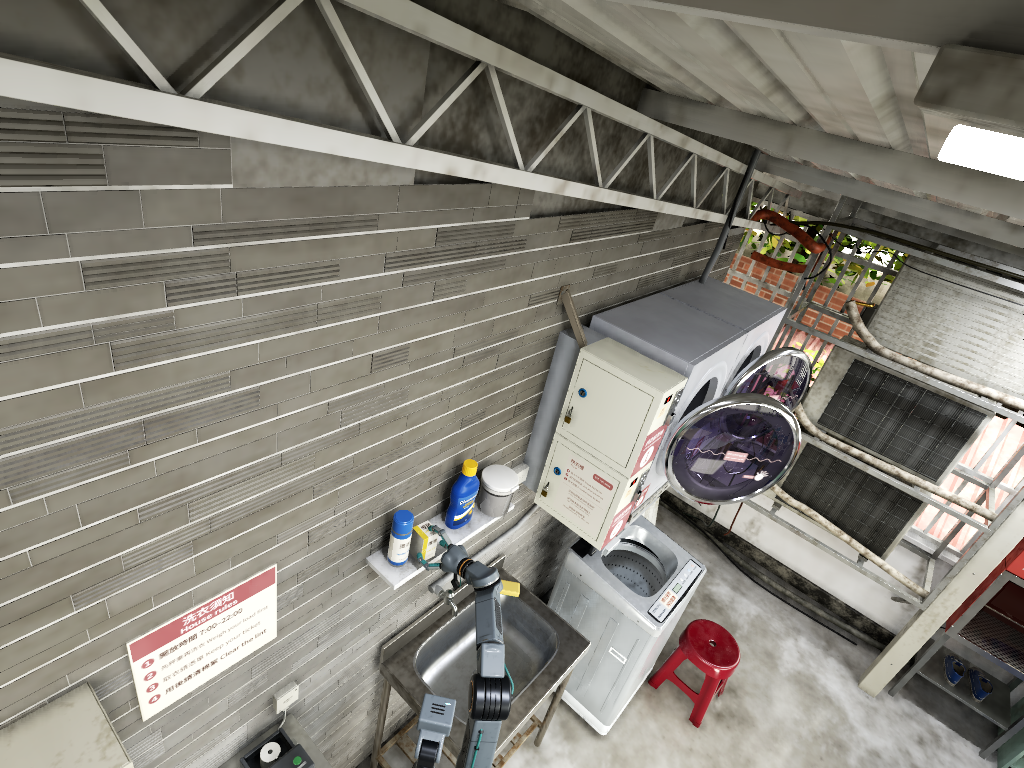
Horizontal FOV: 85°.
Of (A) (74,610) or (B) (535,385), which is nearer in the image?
(A) (74,610)

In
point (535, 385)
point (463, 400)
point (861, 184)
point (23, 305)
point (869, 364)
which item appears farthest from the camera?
point (869, 364)

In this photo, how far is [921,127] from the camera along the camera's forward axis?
4.125 feet

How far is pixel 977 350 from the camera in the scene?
2.793 metres

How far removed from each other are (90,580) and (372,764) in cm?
199.8

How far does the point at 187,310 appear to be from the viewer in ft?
3.221

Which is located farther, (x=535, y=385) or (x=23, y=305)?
(x=535, y=385)

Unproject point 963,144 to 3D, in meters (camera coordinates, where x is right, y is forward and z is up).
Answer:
(0.336, 0.418, 0.178)

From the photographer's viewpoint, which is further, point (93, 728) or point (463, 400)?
point (463, 400)

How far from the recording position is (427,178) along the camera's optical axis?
129.4cm

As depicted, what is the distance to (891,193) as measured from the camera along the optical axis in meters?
2.500

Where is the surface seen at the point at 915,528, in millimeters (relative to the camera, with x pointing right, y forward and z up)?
(2603, 3623, -932)

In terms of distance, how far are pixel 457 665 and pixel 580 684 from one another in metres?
0.812

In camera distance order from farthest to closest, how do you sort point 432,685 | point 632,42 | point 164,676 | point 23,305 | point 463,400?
point 432,685, point 463,400, point 164,676, point 632,42, point 23,305

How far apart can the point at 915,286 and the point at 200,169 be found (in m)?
3.250

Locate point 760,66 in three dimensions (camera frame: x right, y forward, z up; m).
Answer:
(0.510, 1.152, 0.651)

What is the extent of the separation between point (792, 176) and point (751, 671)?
288.4cm

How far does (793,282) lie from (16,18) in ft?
21.306

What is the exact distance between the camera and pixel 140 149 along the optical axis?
0.817 metres

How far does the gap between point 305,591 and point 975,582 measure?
11.038 ft

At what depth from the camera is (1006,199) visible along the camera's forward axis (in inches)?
52.30

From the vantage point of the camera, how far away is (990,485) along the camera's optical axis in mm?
3247

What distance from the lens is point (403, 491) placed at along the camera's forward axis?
1.780 meters
